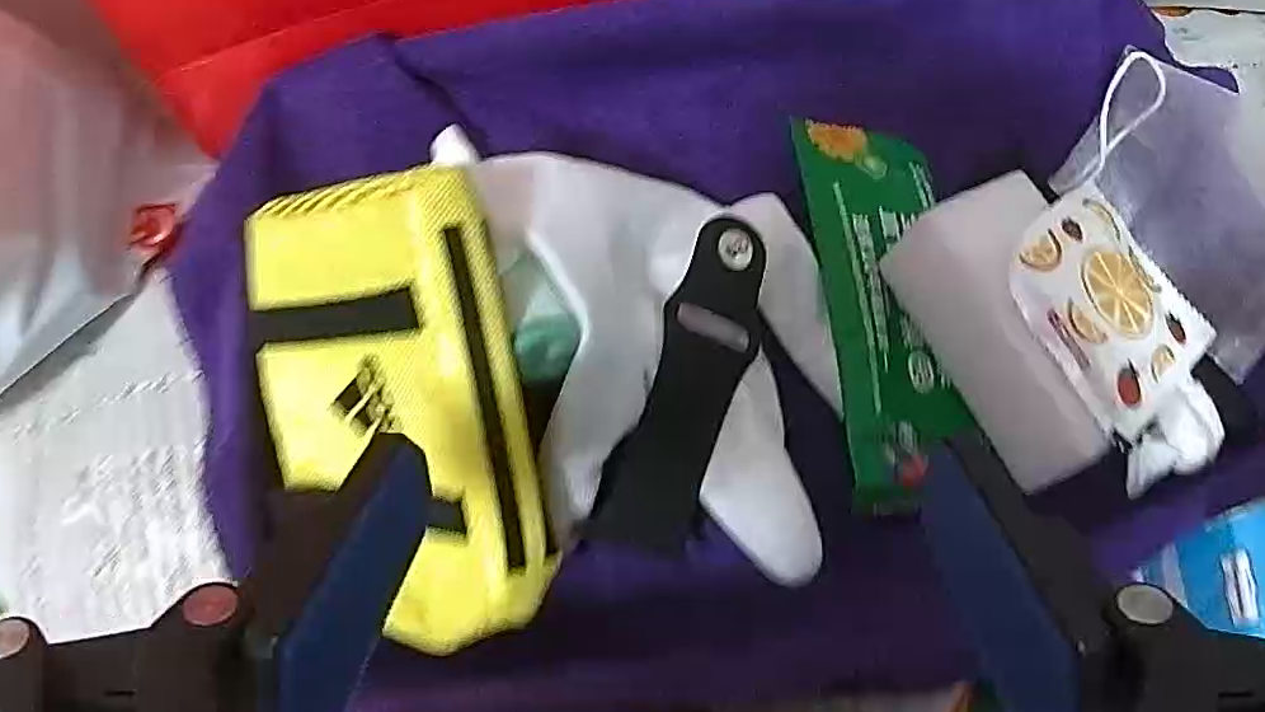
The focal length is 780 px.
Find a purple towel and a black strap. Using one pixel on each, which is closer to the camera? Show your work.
Purple towel: at (690, 68), depth ≈ 26.8 cm
Black strap: at (690, 398), depth ≈ 18.9 cm
Compare the depths: 18.9 < 26.8
Closer to the camera: black strap
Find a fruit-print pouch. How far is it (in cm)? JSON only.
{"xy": [1109, 322], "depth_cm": 19.1}
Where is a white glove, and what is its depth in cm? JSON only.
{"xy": [755, 463], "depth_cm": 18.6}
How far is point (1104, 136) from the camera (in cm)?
25.8
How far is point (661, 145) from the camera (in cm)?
26.3
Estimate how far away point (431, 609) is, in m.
0.164
